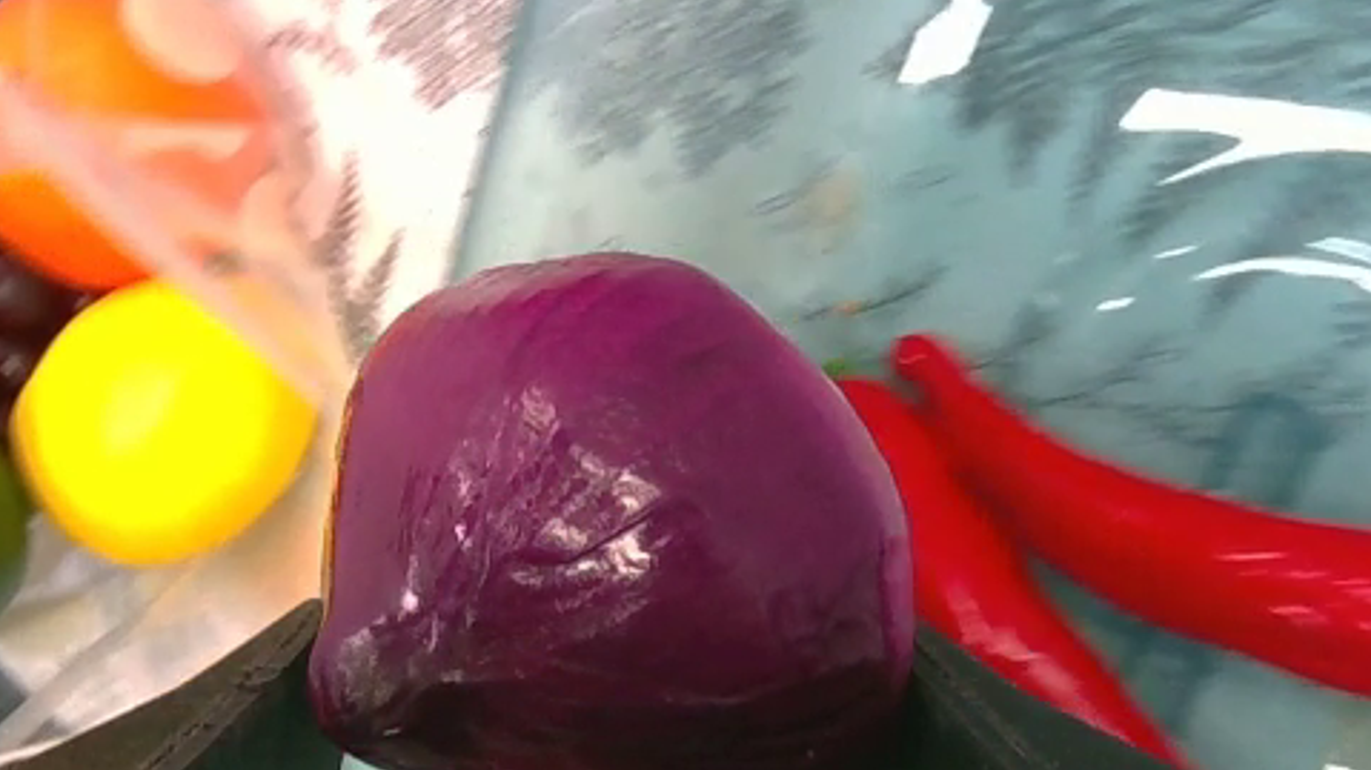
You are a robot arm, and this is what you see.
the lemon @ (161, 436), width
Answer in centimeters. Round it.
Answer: Probably around 6 centimeters.
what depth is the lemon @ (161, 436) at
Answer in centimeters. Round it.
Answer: 27 centimeters, roughly.
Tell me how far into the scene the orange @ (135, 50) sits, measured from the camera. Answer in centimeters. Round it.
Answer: About 26 centimeters.
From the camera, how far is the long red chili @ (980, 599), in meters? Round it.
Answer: Maybe 0.20 meters.
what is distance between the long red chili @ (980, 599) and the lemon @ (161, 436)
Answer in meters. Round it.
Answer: It comes to 0.19 meters.
